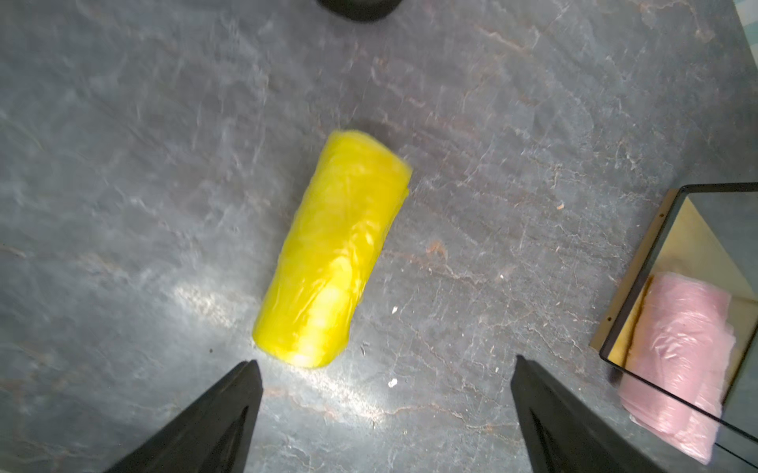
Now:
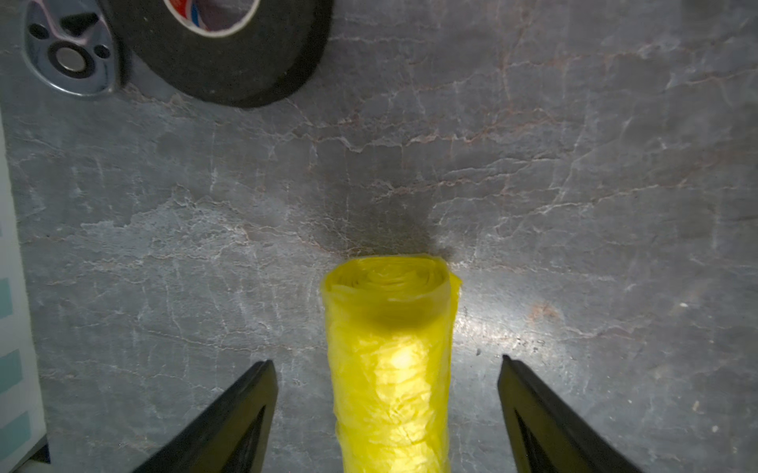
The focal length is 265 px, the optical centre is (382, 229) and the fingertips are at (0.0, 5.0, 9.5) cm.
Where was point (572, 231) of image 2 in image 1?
[467, 204]
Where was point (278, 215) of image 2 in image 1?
[302, 84]
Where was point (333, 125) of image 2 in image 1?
[370, 57]
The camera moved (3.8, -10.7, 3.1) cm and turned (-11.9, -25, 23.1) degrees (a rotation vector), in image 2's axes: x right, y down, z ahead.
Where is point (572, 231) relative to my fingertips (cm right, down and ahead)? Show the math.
In image 1: (467, 204)
Lens distortion: small
Corrected for the turn = (467, 204) rotated by (11.9, 25, -23.1) degrees = (597, 59)
Parallax in y = 59 - 231 = -172 px
Pixels from centre = 59 - 229 = -170 px
Depth = (focal length * move down - pixels from centre * move ahead) / parallax = (265 * (-10.7) - (-170) * 3.1) / (-172) = (-2835.5 - (-527)) / (-172) = -2308.5 / (-172) = 13.4 cm
Right of the camera = (x - centre x) * depth / focal length = (572 - 382) * 13.4 / 265 = 9.6 cm
Down from the camera = (y - centre y) * depth / focal length = (231 - 229) * 13.4 / 265 = 0.1 cm
Offset = (right, down, depth) - fingertips = (9.6, 0.1, 13.4) - (0.0, 5.0, 9.5) = (9.6, -4.9, 3.9) cm
Is that point where the fingertips would close? no
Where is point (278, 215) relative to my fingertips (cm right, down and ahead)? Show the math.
In image 1: (302, 84)
Lens distortion: small
Corrected for the turn = (302, 84) rotated by (11.9, 25, -23.1) degrees = (351, 44)
Parallax in y = 44 - 215 = -171 px
Pixels from centre = 44 - 229 = -185 px
Depth = (focal length * move down - pixels from centre * move ahead) / parallax = (265 * (-10.7) - (-185) * 3.1) / (-171) = (-2835.5 - (-573.5)) / (-171) = -2262 / (-171) = 13.2 cm
Right of the camera = (x - centre x) * depth / focal length = (278 - 382) * 13.2 / 265 = -5.2 cm
Down from the camera = (y - centre y) * depth / focal length = (215 - 229) * 13.2 / 265 = -0.7 cm
Offset = (right, down, depth) - fingertips = (-5.2, -0.7, 13.2) - (0.0, 5.0, 9.5) = (-5.2, -5.7, 3.7) cm
Is that point where the fingertips would close? no
